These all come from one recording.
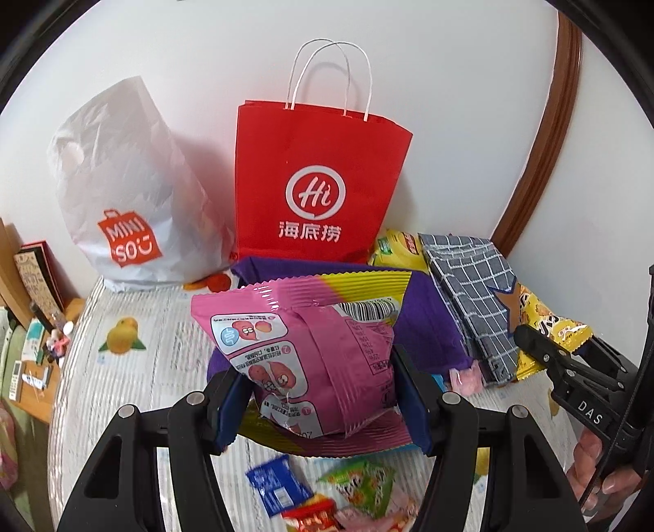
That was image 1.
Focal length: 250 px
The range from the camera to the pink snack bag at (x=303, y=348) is 8.5 cm.
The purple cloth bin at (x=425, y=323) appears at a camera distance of 38.4 cm.
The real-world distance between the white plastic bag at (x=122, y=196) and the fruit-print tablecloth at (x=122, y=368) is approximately 21.8 cm.
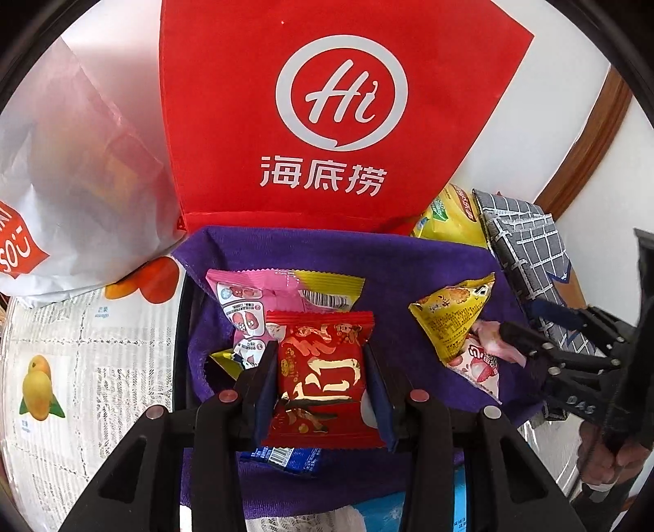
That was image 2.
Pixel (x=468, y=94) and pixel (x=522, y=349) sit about 18.4 cm from each other.
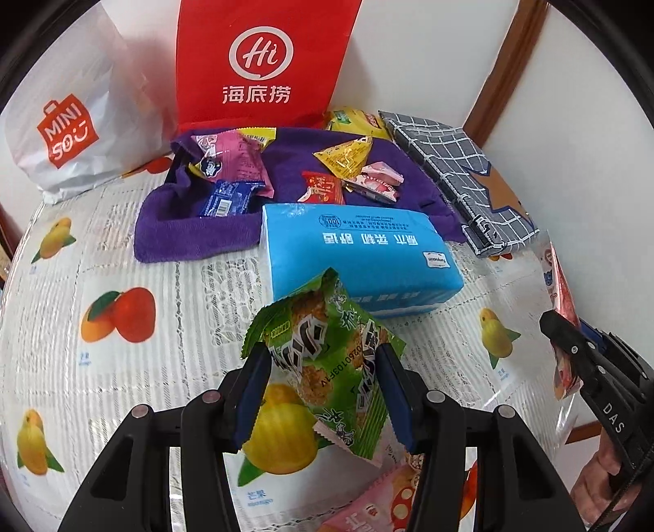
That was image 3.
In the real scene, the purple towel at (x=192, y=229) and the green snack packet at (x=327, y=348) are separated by 15.6 cm, point to point.
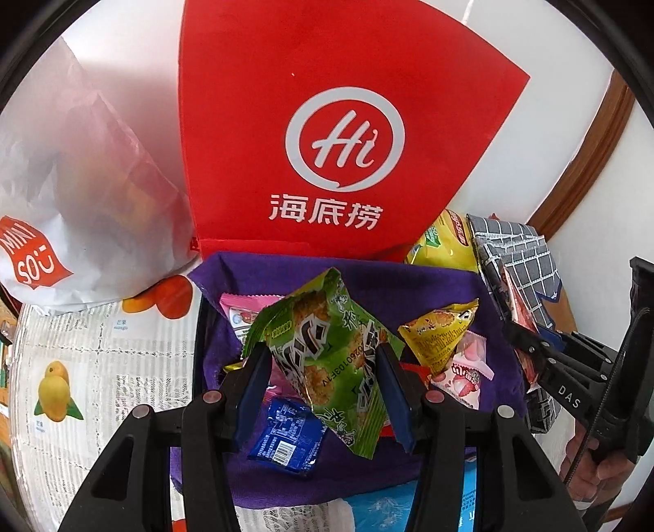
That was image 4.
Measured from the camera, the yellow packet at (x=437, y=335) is 21.8 cm away.
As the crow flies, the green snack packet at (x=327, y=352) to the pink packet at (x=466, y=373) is 19.7 cm.
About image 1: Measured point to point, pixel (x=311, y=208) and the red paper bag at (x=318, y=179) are 4.4 cm apart.
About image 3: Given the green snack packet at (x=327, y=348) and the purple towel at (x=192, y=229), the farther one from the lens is the purple towel.
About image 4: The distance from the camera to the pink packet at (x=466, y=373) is 21.2 cm.
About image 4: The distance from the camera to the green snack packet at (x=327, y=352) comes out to 9.3 cm.
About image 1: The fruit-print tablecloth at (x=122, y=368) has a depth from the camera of 23.9 cm.
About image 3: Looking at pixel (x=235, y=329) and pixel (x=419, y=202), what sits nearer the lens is pixel (x=235, y=329).
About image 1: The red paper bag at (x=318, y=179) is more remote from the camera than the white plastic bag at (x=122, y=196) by 10.5 cm.
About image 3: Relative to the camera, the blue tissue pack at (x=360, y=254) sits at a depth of 16.7 cm.
